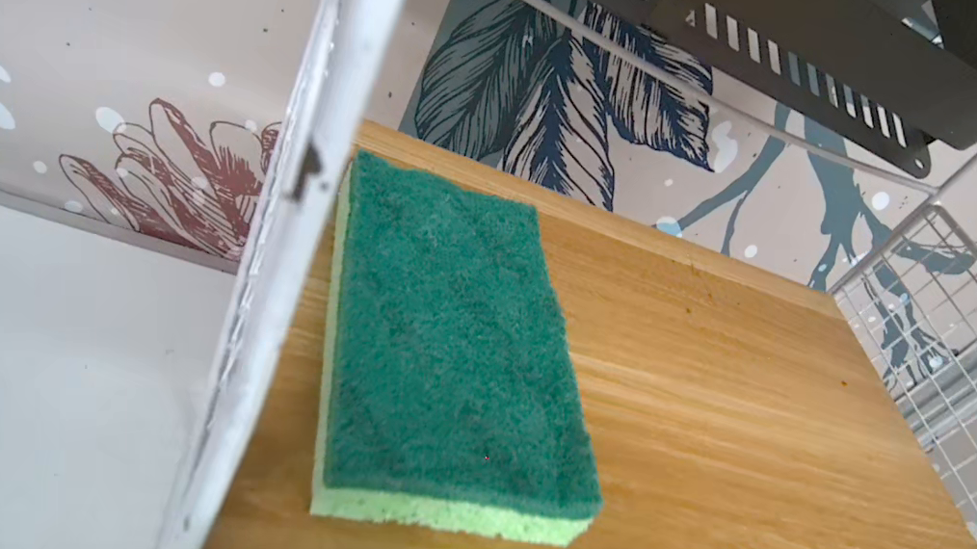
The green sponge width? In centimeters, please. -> 7.2cm
